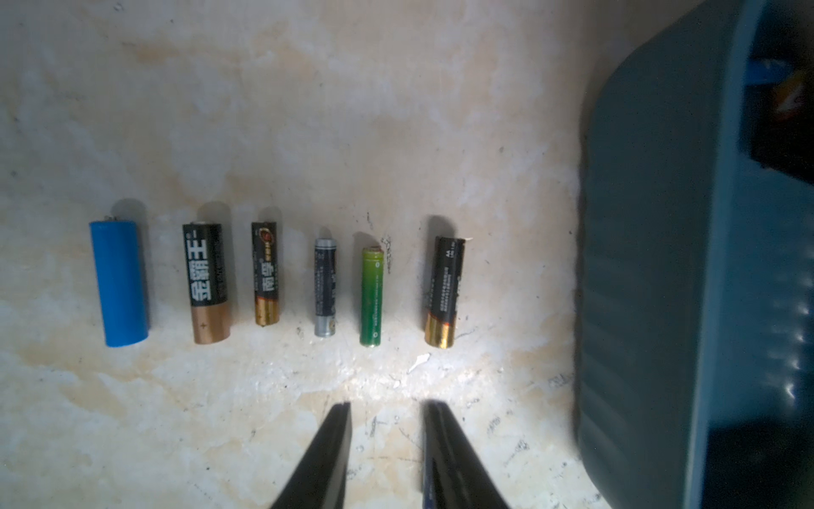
Depth to the blue battery at <118, 284>, please. (Unit: mm) Leave out the unit. Answer: 116
Before grasping the black-and-gold battery at <444, 292>, what lateral and vertical alignment move is needed in mm? Leave out the unit. Use signs: + is right and up. Answer: (+21, +15)
Tell me the sideways offset of the blue battery at <118, 284> relative to the end effector. (Unit: mm) Leave out the unit. Count right as positive. Answer: -114
The black-and-gold battery at <444, 292> is how far from the camera in mm? Leave out the unit. Answer: 129
